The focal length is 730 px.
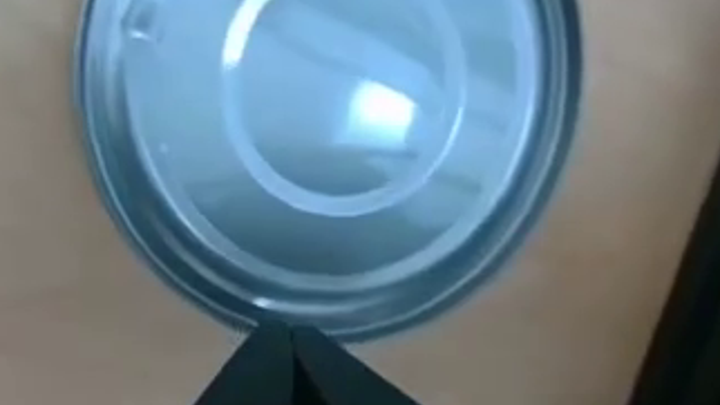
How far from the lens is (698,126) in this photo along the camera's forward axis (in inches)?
7.64

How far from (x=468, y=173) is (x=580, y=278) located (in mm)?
48

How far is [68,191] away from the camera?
0.427 feet

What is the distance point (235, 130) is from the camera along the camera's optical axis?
140 millimetres

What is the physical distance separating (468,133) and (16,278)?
0.096 metres

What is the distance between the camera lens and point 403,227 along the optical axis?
0.510 ft

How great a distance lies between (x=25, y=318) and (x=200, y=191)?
1.65 inches

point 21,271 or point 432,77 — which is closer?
point 21,271

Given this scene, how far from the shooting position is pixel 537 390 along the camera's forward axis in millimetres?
187

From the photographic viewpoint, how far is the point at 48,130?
127 mm

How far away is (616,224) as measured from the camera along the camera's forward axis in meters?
0.189

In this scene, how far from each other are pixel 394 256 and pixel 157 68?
2.44 inches

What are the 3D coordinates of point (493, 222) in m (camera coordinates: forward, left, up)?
(0.162, -0.027, -0.005)

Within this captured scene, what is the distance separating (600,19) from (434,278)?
0.236 ft

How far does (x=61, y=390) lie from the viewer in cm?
13.4

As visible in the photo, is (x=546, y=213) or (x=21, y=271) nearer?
(x=21, y=271)

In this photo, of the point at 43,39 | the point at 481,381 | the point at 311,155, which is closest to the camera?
the point at 43,39

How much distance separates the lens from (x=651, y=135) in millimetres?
189

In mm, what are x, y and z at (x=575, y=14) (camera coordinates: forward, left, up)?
(165, -44, 39)

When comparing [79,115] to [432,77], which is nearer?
[79,115]

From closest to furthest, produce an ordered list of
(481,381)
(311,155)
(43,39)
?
(43,39)
(311,155)
(481,381)

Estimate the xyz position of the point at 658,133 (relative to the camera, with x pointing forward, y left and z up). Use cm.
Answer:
(19.0, -7.0, 1.6)
